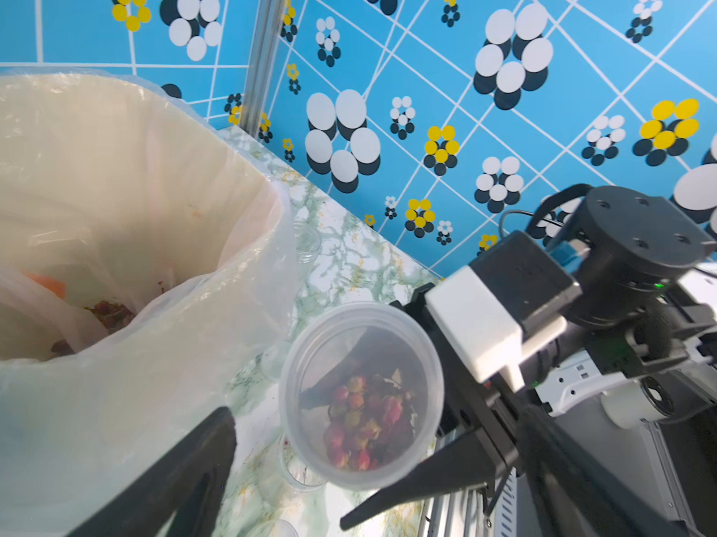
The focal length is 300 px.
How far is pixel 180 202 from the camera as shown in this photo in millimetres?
338

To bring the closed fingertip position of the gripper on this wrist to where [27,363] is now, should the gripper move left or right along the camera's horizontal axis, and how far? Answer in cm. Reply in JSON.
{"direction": "left", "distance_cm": 14.6}

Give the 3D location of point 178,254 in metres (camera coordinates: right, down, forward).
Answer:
(-0.225, -0.018, 0.387)

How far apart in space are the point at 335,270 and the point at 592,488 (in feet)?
1.867

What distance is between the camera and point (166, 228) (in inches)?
14.37

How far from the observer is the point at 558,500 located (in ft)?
0.261

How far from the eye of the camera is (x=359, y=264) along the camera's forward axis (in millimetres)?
667

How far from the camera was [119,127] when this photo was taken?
11.18 inches

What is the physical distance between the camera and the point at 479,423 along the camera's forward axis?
0.506 feet

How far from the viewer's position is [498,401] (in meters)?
0.163

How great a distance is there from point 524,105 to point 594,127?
12.7 centimetres

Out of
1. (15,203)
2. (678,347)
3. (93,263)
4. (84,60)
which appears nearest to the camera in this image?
(678,347)

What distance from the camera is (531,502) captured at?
0.508 meters

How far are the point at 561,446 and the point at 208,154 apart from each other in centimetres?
32.5

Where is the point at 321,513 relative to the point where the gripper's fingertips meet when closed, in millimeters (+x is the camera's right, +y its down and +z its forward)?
(-47, 233, 286)

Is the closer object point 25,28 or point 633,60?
point 25,28

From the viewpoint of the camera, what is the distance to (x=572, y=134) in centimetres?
53.6

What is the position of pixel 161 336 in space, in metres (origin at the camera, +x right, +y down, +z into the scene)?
(-0.106, 0.034, 0.169)

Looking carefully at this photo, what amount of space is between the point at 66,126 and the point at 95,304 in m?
0.190

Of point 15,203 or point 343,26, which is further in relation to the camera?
point 343,26

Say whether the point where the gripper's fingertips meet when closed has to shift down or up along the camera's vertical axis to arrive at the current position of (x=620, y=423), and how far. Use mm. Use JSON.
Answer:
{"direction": "down", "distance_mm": 299}

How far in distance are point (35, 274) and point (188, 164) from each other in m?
0.169

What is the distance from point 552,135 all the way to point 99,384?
2.289 ft

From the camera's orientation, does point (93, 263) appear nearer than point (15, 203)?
No

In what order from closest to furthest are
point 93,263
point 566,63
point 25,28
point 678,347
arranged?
point 678,347, point 93,263, point 25,28, point 566,63

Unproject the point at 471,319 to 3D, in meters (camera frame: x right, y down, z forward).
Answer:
(0.041, 0.017, 0.109)

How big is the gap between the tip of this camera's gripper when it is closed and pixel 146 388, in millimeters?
140
